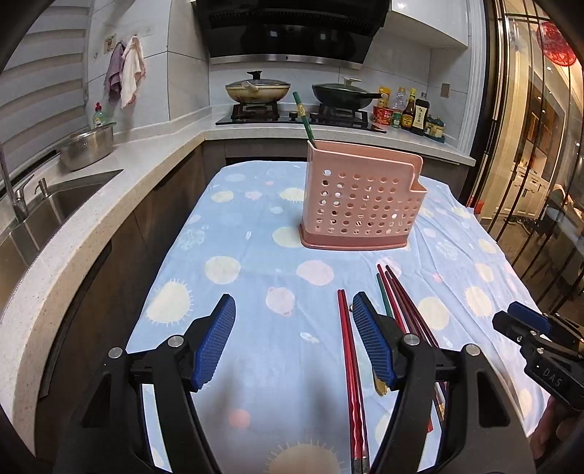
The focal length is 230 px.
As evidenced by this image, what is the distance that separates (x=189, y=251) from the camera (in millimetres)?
308

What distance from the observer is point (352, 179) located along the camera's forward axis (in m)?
0.269

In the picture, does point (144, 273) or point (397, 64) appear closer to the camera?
point (144, 273)

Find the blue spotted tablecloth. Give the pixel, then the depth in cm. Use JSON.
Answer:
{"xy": [256, 255], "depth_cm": 31.4}

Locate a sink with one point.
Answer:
(48, 211)

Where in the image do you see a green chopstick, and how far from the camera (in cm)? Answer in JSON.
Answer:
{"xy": [304, 117], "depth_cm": 27.4}

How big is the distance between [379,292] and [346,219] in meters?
0.109

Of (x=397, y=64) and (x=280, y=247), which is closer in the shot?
(x=280, y=247)

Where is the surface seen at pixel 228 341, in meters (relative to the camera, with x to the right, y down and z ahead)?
(-0.067, 0.110, 0.210)

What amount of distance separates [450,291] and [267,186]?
413 millimetres

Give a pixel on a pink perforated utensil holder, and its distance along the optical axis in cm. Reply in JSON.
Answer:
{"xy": [359, 204], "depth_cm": 29.1}

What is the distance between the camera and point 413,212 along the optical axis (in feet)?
1.031

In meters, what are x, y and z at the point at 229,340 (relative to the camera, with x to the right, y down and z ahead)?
(-0.066, 0.108, 0.211)

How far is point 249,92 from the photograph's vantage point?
83.6cm

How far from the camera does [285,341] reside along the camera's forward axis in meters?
0.215

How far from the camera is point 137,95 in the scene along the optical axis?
1.983ft

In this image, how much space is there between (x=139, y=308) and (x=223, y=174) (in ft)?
1.253

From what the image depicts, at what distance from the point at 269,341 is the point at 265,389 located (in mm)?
53

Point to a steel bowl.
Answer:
(87, 146)

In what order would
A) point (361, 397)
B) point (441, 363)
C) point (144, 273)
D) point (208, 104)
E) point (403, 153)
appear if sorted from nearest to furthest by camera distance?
point (441, 363)
point (361, 397)
point (403, 153)
point (144, 273)
point (208, 104)

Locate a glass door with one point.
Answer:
(540, 146)

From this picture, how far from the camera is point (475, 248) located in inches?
14.14

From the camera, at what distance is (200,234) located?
34.0cm
